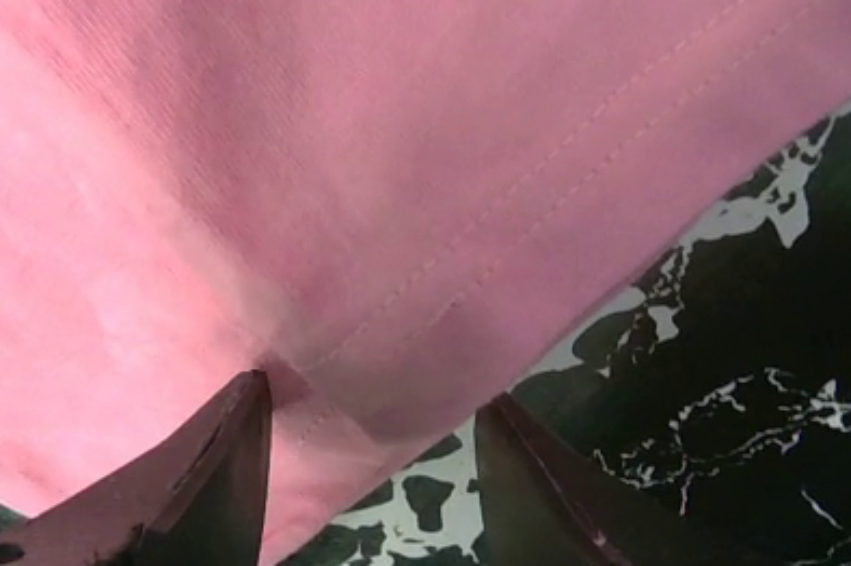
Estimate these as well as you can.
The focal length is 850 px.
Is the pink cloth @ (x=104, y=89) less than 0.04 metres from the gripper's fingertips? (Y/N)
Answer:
N
